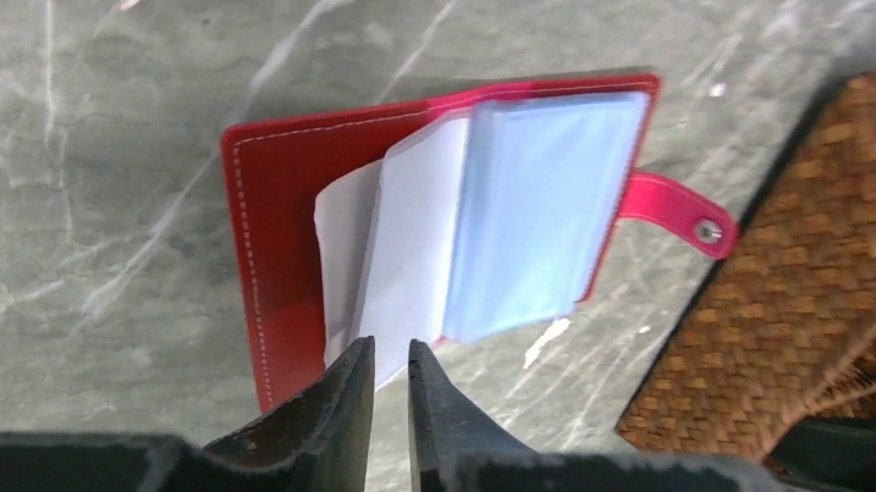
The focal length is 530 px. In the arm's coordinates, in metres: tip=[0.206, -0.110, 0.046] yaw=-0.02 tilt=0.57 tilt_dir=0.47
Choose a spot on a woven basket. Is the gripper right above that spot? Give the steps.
Woven basket: pixel (800, 342)
Going straight down, the gripper lands at: (336, 276)
Gap right in the picture: about 0.213 m
Gap up in the picture: about -0.071 m
Picture right, in the arm's axes = (cos(yaw), sin(yaw)) = (cos(-0.02), sin(-0.02)) = (1.000, -0.020)
Picture up, in the arm's axes = (-sin(yaw), cos(yaw)) = (0.020, 1.000)
Move = gap right * picture right + gap up * picture up = 0.213 * (1.000, -0.020) + (-0.071) * (0.020, 1.000) = (0.212, -0.075) m
New position = tip + move = (0.206, -0.110) + (0.212, -0.075) = (0.418, -0.185) m
Distance to move = sqrt(0.212^2 + (-0.075)^2) = 0.225 m
Lined up (within 0.02 m)? 0.225 >= 0.02, so no
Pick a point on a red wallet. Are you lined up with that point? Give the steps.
Red wallet: pixel (290, 155)
Going straight down, the gripper lands at: (336, 276)
Gap right in the picture: about -0.010 m
Gap up in the picture: about 0.045 m
Picture right, in the arm's axes = (cos(yaw), sin(yaw)) = (cos(-0.02), sin(-0.02)) = (1.000, -0.020)
Picture up, in the arm's axes = (-sin(yaw), cos(yaw)) = (0.020, 1.000)
Move = gap right * picture right + gap up * picture up = -0.010 * (1.000, -0.020) + 0.045 * (0.020, 1.000) = (-0.009, 0.045) m
New position = tip + move = (0.206, -0.110) + (-0.009, 0.045) = (0.197, -0.065) m
Distance to move = sqrt((-0.009)^2 + 0.045^2) = 0.046 m
Lined up (within 0.02 m)? 0.046 >= 0.02, so no
